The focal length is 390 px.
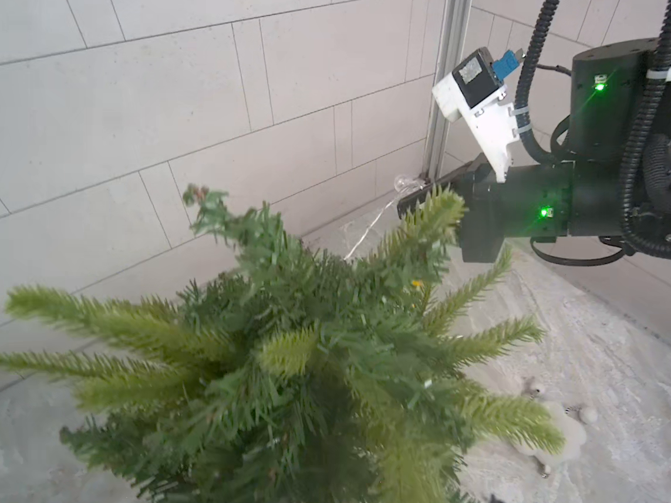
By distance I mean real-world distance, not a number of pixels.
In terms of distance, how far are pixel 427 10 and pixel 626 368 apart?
60.5 cm

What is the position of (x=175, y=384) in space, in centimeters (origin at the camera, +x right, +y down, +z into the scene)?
(-8.6, 6.9, 22.4)

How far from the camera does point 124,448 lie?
0.229 m

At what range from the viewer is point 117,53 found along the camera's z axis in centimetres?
47.4

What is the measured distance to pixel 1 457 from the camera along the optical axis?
479mm

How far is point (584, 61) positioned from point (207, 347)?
0.285 metres

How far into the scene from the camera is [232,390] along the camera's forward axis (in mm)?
186

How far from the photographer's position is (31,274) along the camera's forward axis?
545 millimetres

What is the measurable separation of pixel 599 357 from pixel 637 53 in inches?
17.93

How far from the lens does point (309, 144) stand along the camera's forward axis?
0.671 m

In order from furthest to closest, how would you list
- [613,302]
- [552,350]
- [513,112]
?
1. [613,302]
2. [552,350]
3. [513,112]

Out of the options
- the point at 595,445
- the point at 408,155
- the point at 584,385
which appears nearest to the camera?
the point at 595,445

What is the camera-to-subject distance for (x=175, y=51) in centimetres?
50.1

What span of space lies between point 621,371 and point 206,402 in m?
0.587

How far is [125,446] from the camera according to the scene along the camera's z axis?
229 mm

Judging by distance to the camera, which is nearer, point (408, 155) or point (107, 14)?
point (107, 14)

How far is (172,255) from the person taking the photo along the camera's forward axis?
0.647m

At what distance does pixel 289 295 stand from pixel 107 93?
0.428 m

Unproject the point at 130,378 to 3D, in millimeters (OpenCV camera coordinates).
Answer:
(-108, 65, 222)

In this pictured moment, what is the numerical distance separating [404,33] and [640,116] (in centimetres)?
49.0

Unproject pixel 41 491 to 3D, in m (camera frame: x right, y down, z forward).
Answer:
(-0.314, 0.245, 0.450)

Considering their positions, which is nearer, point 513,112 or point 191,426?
point 191,426

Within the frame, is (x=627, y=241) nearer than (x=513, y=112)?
Yes
